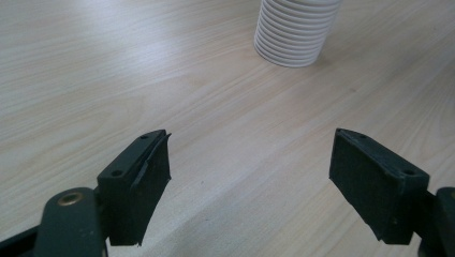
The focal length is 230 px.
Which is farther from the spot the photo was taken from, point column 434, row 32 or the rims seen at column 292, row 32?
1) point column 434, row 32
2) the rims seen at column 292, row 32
1
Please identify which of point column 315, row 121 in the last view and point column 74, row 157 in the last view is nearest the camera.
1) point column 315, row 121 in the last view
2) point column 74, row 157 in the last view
2
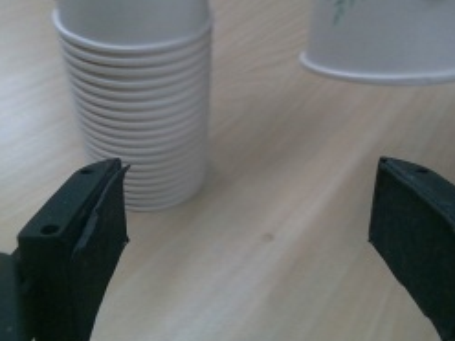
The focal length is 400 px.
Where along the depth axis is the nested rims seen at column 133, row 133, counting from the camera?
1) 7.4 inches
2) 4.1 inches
1
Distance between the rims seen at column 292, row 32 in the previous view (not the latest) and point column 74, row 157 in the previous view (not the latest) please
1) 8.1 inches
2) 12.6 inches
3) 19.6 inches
1
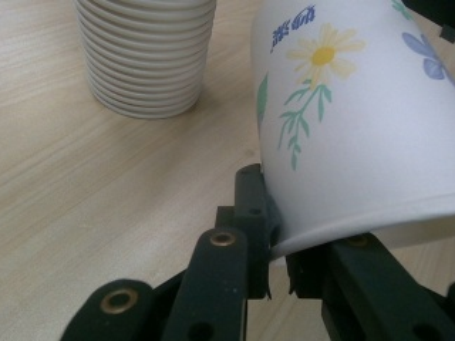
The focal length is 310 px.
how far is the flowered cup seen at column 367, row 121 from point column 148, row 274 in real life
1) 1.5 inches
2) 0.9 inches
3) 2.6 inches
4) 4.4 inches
4
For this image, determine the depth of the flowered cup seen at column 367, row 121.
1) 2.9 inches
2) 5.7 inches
1
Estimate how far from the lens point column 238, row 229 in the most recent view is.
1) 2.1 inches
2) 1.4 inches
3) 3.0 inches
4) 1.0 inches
3
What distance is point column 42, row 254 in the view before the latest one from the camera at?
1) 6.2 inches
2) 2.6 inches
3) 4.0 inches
2
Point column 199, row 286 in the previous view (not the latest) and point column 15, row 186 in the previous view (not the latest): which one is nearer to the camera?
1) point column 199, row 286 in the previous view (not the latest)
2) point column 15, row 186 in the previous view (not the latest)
1
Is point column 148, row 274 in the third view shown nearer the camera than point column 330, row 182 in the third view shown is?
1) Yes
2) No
2
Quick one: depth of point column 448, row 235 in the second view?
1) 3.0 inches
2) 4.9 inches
1
